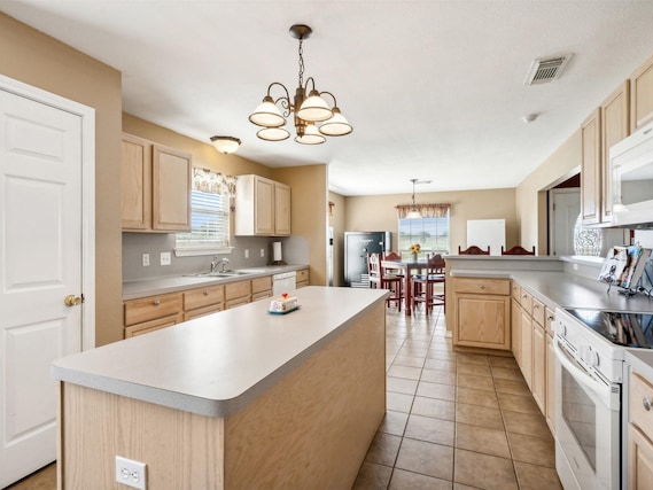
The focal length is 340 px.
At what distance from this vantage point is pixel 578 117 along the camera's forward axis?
3263 mm

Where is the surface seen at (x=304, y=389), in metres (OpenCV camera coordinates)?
(-0.08, 0.51, 1.20)

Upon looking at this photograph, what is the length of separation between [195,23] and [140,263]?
2.26 m

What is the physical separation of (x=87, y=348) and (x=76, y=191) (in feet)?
3.20

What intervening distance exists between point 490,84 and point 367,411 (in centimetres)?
248

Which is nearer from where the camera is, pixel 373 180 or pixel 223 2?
pixel 223 2

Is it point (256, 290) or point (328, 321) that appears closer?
point (328, 321)

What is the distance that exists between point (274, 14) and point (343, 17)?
36cm

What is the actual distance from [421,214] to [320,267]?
405cm

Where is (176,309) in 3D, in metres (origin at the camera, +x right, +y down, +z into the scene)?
(-1.25, 0.53, 2.87)

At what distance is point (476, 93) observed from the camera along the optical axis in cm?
275

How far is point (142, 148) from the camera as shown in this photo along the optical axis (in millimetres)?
2910

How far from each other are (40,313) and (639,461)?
2758mm

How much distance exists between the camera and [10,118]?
1.82 meters

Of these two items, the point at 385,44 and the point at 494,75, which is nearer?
the point at 385,44

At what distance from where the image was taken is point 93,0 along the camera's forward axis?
67.0 inches

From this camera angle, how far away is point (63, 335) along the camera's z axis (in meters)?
2.06

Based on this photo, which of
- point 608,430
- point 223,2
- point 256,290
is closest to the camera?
point 608,430

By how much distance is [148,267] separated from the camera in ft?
11.2

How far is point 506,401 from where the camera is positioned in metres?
2.66

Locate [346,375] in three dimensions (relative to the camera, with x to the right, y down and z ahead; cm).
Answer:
(9, 62, 164)

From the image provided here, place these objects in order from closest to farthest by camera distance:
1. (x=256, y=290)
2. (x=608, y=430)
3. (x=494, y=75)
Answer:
(x=608, y=430) → (x=494, y=75) → (x=256, y=290)

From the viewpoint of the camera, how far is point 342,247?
28.8 ft
